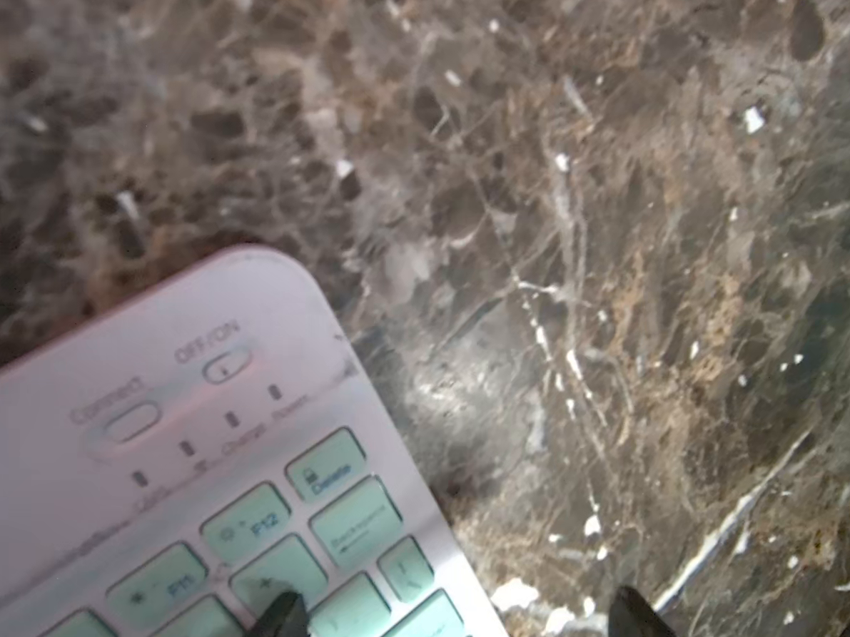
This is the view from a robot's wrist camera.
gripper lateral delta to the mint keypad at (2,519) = left 7.1 cm
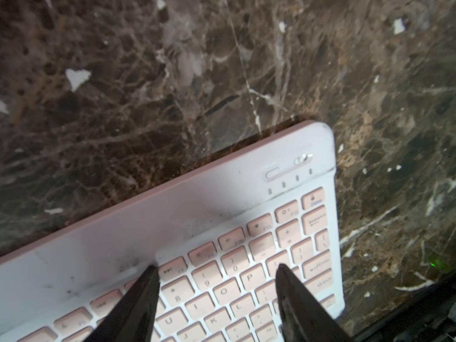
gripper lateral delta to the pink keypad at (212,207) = left 0.2 cm
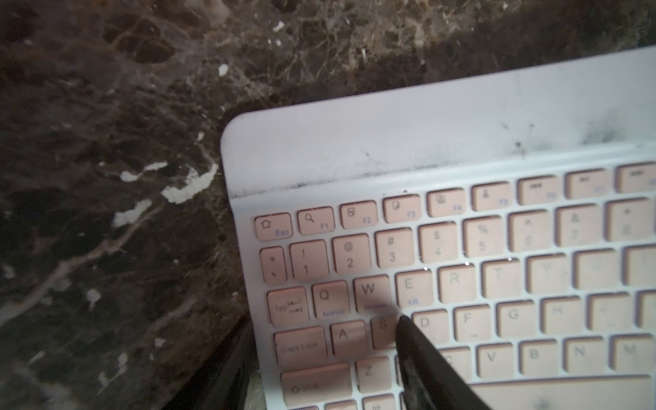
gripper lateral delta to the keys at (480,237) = right 6.2 cm
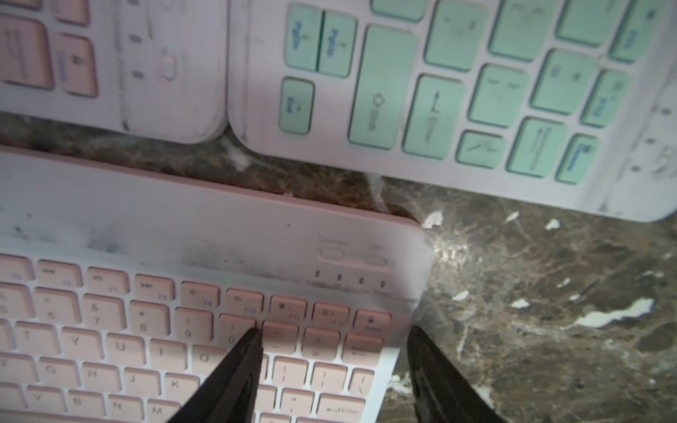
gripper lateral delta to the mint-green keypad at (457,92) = right 3.6 cm
